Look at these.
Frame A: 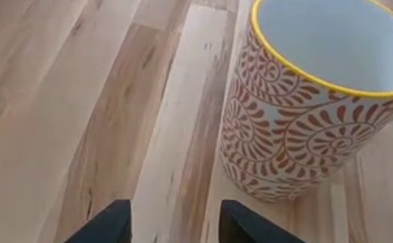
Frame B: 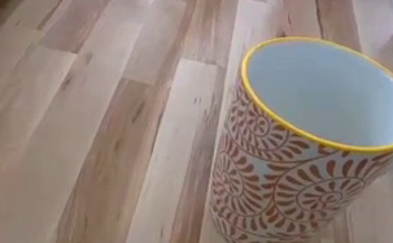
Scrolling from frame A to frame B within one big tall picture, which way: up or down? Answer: Up.
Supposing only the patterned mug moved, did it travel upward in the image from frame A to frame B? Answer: No.
